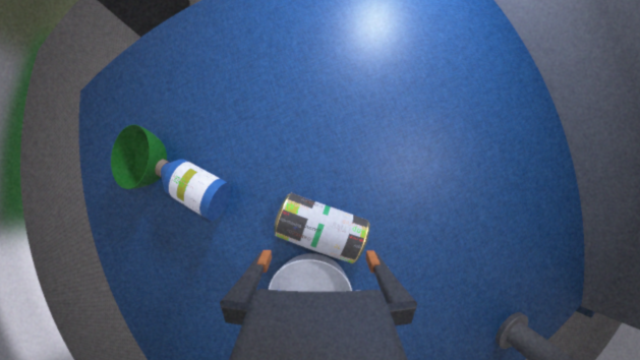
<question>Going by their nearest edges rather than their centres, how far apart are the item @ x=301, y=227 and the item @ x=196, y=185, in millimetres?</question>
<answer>95 mm</answer>
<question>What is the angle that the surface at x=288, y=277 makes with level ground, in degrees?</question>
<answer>0 deg</answer>
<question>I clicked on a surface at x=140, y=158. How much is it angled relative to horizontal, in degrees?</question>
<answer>2 deg</answer>
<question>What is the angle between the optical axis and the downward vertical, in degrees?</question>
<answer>3 deg</answer>
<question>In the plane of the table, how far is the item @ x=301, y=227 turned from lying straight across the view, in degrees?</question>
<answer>20 deg</answer>
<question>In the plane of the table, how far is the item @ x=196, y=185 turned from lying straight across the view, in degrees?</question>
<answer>23 deg</answer>
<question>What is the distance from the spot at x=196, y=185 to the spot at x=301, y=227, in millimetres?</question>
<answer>163 mm</answer>
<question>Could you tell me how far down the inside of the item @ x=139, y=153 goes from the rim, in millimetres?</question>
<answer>60 mm</answer>
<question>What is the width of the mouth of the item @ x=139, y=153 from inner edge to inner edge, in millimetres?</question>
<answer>112 mm</answer>
